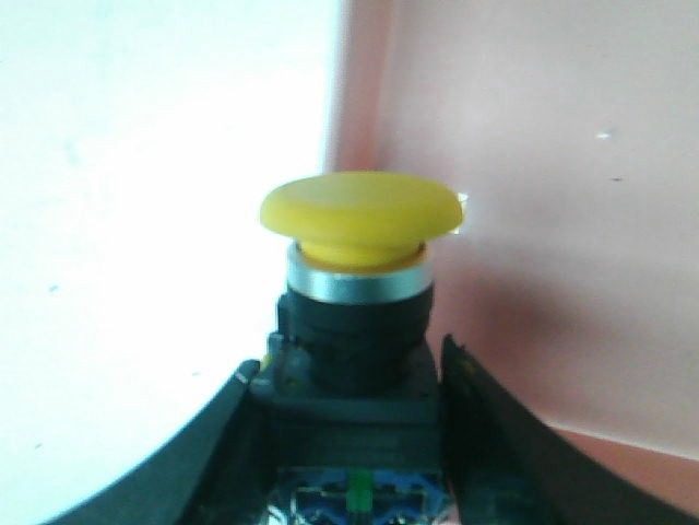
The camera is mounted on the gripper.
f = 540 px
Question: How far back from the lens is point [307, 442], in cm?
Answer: Roughly 10.0 cm.

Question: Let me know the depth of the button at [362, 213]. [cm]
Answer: Looks like 8.7 cm.

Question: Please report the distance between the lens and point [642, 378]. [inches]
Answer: Point [642, 378] sits about 10.4 in away.

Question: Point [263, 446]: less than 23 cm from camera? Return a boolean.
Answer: true

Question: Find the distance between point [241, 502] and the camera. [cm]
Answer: Looks like 8.6 cm.

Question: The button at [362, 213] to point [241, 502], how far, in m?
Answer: Approximately 0.050 m.

